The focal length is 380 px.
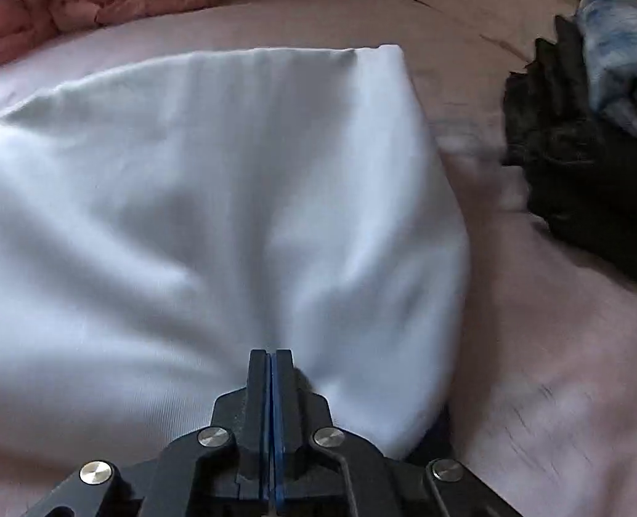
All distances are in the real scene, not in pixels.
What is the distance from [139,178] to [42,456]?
11.3 cm

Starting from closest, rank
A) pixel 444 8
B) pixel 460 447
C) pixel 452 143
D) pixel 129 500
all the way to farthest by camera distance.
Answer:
pixel 129 500 → pixel 460 447 → pixel 452 143 → pixel 444 8

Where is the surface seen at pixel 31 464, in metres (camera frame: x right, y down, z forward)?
(-0.095, 0.071, 0.085)

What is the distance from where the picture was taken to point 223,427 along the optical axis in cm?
7.5

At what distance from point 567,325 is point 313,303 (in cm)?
11.6

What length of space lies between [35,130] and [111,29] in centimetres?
49.4

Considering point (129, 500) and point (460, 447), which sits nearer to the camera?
point (129, 500)

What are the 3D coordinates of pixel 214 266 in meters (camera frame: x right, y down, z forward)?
(-0.035, 0.003, 0.126)

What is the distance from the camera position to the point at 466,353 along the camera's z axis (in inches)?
5.26

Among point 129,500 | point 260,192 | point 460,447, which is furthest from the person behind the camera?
point 260,192

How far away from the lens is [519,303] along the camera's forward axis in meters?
0.15

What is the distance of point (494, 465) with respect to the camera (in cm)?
10.4

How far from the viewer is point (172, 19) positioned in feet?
1.54

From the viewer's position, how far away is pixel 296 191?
143 millimetres

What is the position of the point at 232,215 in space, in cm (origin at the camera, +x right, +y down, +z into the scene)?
(-3.1, -1.6, 13.5)

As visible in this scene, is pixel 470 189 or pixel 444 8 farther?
pixel 444 8

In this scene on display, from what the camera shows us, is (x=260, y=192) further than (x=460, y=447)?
Yes

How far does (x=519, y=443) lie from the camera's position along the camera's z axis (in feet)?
0.35

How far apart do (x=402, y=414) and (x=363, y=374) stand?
0.02 metres

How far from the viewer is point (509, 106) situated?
211mm

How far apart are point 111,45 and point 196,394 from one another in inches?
20.86

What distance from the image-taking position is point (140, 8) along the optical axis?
1.605 feet

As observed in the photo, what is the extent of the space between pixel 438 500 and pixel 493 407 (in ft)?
0.24
